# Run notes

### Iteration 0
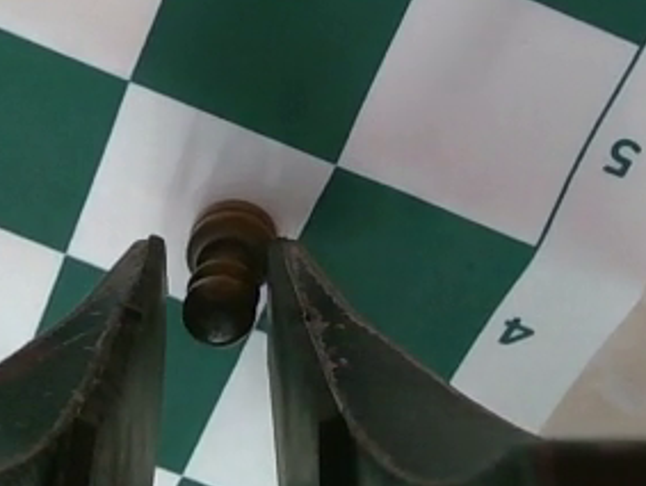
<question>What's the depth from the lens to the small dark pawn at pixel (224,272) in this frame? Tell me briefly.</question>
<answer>140 millimeters from the camera.</answer>

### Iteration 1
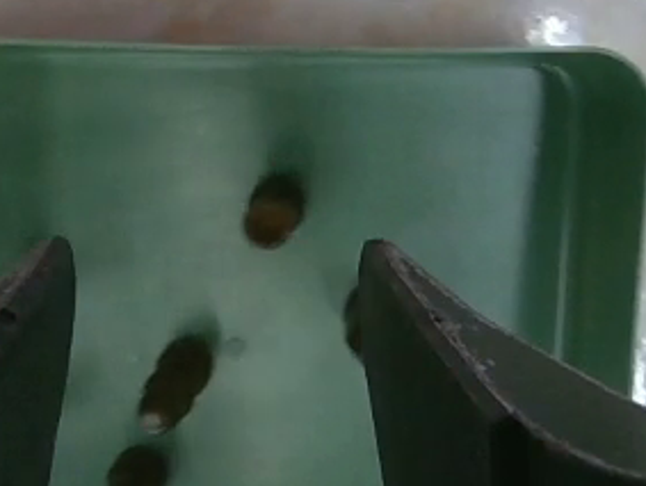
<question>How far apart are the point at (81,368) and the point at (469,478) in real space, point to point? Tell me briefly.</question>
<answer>~209 millimeters</answer>
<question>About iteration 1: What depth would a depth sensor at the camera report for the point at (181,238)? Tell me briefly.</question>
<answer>The camera is 265 millimeters from the point at (181,238).</answer>
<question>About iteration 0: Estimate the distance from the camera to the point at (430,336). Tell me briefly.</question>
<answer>Its depth is about 169 millimeters.</answer>
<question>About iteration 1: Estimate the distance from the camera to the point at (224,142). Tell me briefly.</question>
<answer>258 millimeters.</answer>
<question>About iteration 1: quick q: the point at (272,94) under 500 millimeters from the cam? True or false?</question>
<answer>True.</answer>
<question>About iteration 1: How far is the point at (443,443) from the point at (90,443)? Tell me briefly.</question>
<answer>208 millimeters</answer>
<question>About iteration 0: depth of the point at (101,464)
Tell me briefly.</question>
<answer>Its depth is about 74 millimeters.</answer>
